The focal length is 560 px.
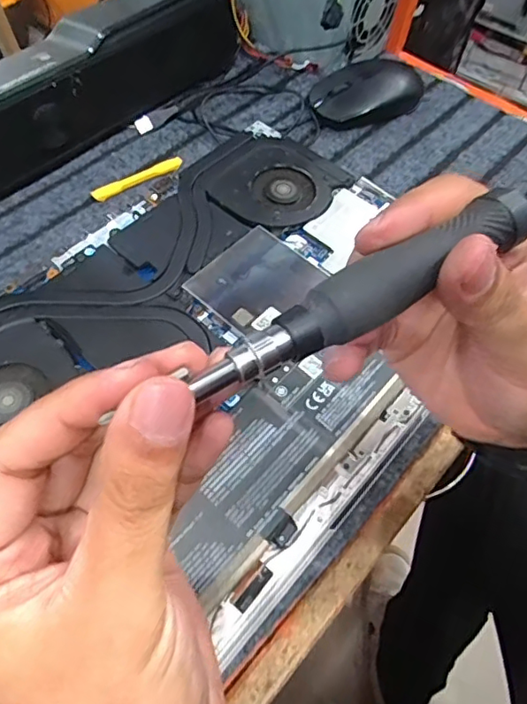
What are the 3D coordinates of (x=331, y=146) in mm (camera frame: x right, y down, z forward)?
(60, -182, 485)

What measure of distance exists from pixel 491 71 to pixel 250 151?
78.0 centimetres

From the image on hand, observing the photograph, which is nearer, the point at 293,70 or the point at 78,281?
the point at 78,281

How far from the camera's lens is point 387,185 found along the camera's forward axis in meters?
0.471

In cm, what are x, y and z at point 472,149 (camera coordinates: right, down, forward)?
(18.8, -18.3, 50.2)

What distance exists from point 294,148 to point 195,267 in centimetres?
14.4

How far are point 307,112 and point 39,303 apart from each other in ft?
0.986

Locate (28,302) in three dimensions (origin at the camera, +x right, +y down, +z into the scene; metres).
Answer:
(-0.153, -0.032, 0.352)

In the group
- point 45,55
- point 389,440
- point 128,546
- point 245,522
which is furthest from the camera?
point 45,55

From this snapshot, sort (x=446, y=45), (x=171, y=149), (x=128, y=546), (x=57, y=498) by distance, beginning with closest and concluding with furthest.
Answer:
(x=128, y=546), (x=57, y=498), (x=171, y=149), (x=446, y=45)

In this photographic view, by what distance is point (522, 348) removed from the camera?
19.6 cm

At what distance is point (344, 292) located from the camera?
16.6 centimetres

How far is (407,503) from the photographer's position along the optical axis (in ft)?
1.107

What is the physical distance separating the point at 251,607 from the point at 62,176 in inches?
13.83

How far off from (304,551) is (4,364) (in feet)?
0.664

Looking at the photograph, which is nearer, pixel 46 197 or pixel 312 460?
pixel 312 460

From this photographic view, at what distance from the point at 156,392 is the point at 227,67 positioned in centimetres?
49.7

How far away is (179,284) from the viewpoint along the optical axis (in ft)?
1.210

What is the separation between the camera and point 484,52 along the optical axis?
0.981 meters

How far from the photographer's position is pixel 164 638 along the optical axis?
5.81 inches

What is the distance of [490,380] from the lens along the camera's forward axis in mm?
213

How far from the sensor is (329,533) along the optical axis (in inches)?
12.32

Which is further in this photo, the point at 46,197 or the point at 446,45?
the point at 446,45
